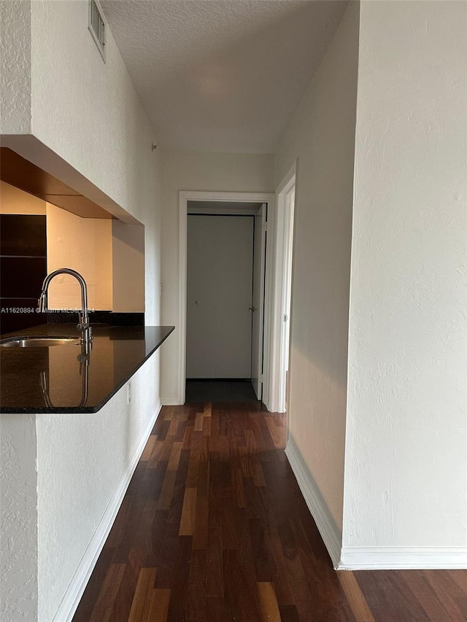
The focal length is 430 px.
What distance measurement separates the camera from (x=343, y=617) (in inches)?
63.2

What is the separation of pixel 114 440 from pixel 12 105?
1.72m

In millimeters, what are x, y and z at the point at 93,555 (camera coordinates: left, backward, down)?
(616, -1868, 1073)

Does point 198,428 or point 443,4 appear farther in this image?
point 198,428

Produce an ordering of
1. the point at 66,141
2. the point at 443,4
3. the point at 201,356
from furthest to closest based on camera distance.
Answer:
the point at 201,356
the point at 443,4
the point at 66,141

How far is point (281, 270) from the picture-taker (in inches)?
156

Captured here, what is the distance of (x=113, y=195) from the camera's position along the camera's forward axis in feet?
7.02

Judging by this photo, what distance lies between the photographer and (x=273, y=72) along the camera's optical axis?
96.7 inches

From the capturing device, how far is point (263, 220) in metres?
4.22

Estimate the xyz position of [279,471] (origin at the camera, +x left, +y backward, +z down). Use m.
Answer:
(-0.31, -2.84, 1.07)

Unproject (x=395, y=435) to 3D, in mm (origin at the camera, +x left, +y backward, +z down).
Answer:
(-713, -1869, 548)

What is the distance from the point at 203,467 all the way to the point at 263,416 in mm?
1240

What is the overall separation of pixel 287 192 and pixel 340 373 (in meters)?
2.33

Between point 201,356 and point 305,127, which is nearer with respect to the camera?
point 305,127

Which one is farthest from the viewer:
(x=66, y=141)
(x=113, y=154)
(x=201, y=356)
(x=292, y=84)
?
(x=201, y=356)

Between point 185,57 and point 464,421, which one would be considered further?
point 185,57

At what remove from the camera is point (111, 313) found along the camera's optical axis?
300 cm

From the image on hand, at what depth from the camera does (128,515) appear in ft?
7.50

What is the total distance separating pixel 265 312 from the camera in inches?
165

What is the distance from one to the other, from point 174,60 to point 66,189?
1.02 metres

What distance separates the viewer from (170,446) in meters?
3.21

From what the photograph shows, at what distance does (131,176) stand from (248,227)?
274 centimetres

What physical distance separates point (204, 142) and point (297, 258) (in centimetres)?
160
